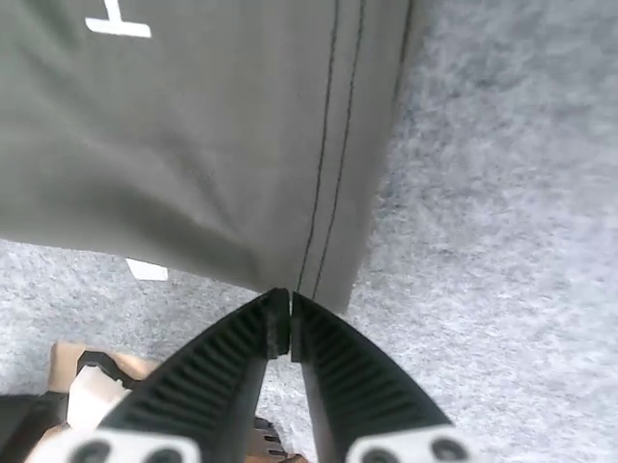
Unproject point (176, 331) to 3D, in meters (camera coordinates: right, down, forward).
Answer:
(-0.071, 0.050, 0.217)

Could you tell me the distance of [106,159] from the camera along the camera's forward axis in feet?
0.495

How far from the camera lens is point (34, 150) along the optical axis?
0.507 ft

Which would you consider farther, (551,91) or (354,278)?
(354,278)

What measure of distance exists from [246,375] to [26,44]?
0.120 m

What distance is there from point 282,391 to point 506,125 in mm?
173

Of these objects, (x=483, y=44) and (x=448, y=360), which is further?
(x=448, y=360)

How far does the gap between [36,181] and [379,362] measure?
142 millimetres

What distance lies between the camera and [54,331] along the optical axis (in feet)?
0.800

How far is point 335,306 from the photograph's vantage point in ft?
0.576

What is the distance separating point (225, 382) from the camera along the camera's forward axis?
96 mm

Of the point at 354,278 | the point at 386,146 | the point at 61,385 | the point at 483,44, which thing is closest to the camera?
the point at 483,44

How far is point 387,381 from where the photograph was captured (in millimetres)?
94

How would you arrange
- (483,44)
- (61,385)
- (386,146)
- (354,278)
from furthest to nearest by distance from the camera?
(61,385) > (354,278) > (386,146) > (483,44)

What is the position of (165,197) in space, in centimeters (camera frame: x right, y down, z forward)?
(-5.4, -1.2, 15.5)

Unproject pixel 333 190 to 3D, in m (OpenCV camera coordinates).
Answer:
(0.005, -0.013, 0.141)

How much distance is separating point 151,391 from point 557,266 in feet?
0.444

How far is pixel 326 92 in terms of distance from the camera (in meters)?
0.122

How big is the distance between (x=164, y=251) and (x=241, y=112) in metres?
0.068

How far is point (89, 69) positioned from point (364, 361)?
0.385 feet

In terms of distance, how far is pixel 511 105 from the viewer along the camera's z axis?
0.124 meters

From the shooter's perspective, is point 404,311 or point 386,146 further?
point 404,311

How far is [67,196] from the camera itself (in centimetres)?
16.2
